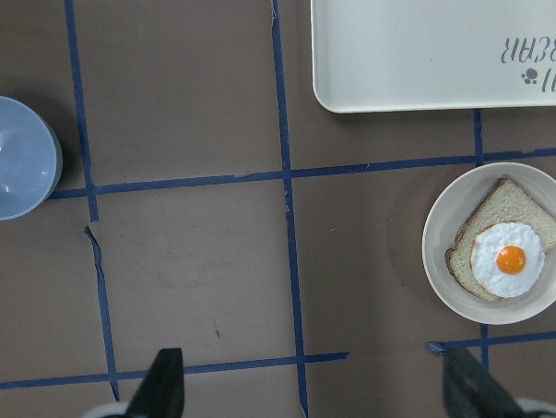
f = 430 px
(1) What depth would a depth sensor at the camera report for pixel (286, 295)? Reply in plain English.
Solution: The depth at pixel (286, 295) is 53.8 cm.
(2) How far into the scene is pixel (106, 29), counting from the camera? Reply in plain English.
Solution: From the viewpoint of this photo, pixel (106, 29) is 49.7 cm away.
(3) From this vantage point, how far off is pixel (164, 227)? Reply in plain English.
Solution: The z-distance from the camera to pixel (164, 227) is 52.3 cm.
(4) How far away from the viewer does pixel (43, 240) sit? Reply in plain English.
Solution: In camera coordinates, pixel (43, 240) has a depth of 51.9 cm.
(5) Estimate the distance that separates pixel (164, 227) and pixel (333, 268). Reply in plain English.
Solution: The 3D distance between pixel (164, 227) and pixel (333, 268) comes to 21.5 cm.
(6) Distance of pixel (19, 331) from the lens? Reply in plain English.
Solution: The camera's distance to pixel (19, 331) comes out to 52.9 cm.
